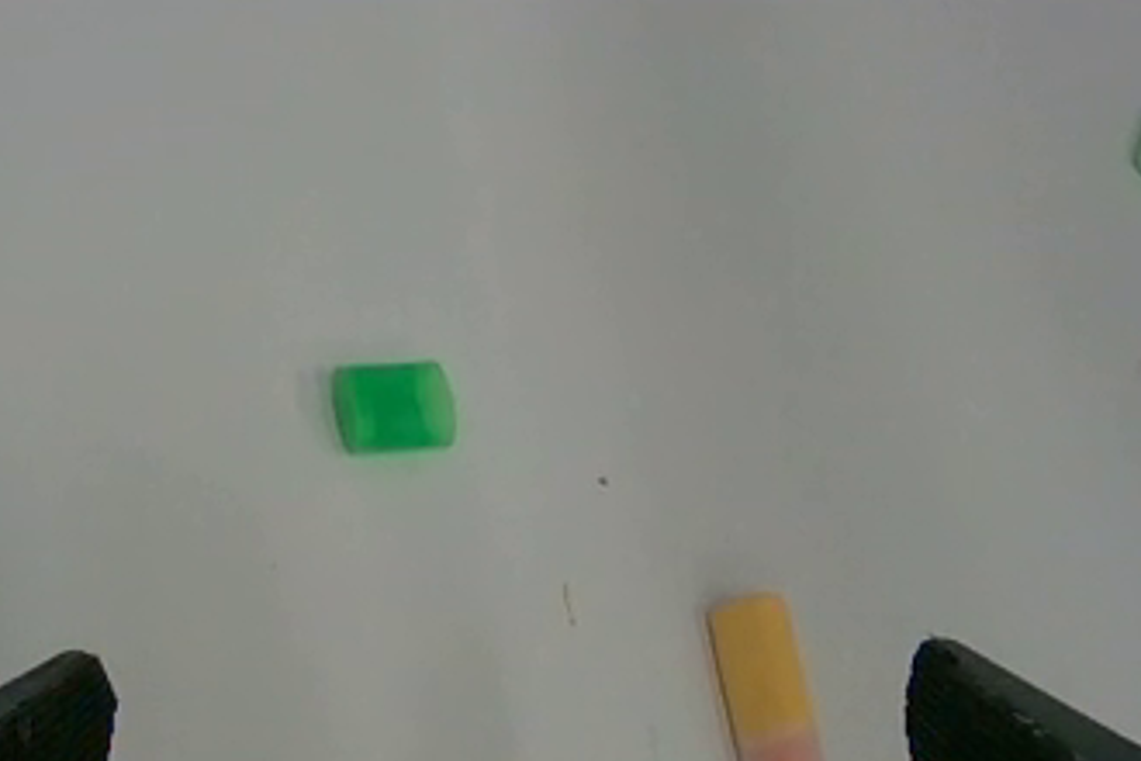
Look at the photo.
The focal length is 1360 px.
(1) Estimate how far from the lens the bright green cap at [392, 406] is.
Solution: about 385mm
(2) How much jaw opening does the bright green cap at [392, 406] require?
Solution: about 34mm
